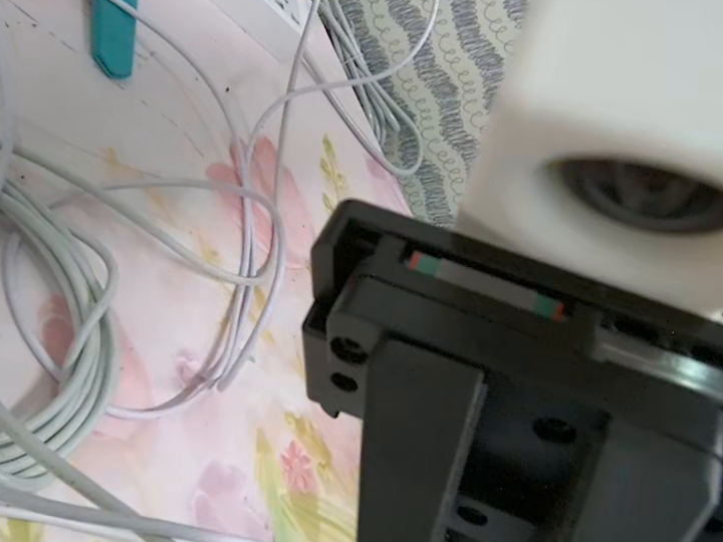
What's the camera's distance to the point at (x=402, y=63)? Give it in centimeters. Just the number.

73.7

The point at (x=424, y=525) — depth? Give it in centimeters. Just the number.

10.9

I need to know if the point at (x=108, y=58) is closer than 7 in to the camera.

no

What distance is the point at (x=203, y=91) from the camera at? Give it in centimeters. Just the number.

47.7

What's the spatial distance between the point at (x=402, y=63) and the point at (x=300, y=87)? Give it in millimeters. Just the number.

182

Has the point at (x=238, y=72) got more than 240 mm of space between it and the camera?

yes

